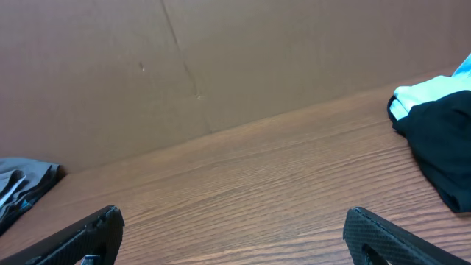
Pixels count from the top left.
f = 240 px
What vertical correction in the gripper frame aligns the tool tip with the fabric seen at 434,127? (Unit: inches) It's 2.3 in down.
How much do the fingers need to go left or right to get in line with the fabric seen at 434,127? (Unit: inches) I'd say 10.8 in to the right.
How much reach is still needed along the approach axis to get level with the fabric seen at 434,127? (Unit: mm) The fabric seen at 434,127: 228 mm.
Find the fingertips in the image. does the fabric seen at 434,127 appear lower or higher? The fabric seen at 434,127 is higher in the image.
